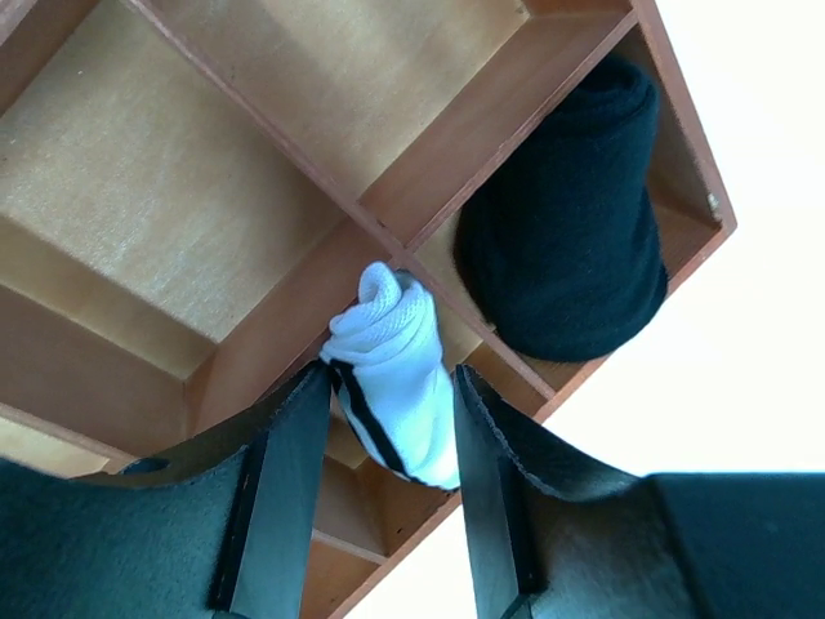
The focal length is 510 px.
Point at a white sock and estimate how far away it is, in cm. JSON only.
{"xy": [384, 351], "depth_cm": 13.2}
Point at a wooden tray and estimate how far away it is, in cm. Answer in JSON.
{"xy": [196, 216], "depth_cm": 14.9}
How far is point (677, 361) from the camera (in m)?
0.278
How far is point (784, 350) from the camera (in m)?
0.316
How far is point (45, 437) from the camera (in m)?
0.160
